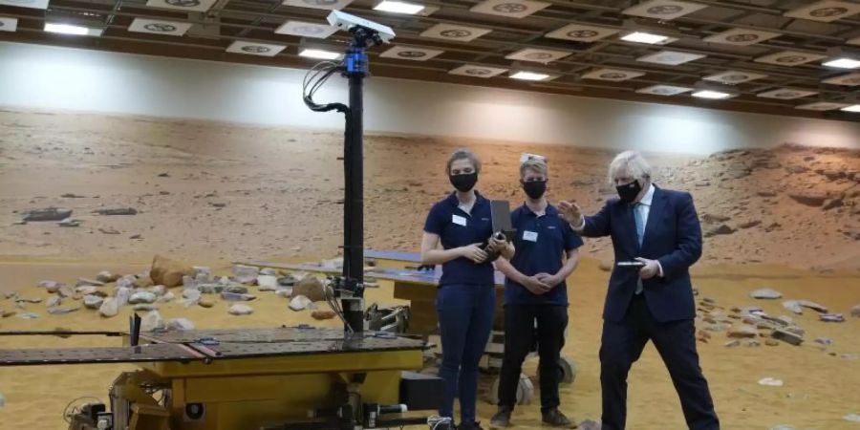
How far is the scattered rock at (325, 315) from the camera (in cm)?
878.1
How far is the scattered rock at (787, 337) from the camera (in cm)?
926.6
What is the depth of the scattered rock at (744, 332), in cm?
948.4
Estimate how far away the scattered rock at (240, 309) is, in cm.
873.4
